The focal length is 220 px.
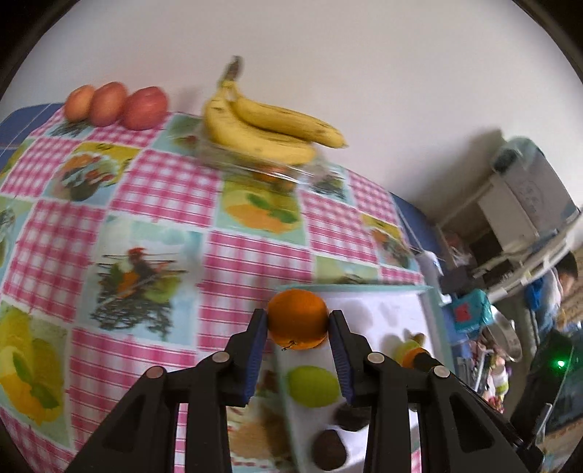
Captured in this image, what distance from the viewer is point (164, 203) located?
0.705 feet

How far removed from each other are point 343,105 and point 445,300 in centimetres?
42.4

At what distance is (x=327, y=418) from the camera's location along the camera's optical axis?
184 mm

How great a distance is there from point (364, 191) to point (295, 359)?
1.226ft

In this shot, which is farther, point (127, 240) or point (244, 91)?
point (244, 91)

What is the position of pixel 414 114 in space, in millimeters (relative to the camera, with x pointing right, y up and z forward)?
(251, 297, 351)

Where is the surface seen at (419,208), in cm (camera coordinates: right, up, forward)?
(37.9, 14.4, 59.4)

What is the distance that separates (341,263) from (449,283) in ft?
0.81

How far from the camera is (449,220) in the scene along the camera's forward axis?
582mm

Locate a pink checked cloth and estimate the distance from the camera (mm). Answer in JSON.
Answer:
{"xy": [164, 189], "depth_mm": 223}

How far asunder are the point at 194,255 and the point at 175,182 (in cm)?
10.4

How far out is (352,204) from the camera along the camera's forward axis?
1.334 feet

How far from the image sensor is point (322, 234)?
1.001 feet

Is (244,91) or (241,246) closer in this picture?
(241,246)

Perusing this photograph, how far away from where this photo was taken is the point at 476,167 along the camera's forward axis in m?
0.45

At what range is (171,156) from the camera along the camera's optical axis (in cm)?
25.8

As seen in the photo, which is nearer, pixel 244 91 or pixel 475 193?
pixel 244 91

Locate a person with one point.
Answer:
(565, 284)

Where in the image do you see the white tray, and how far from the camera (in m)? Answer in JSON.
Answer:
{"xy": [386, 291], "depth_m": 0.294}

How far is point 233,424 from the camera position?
0.489 feet
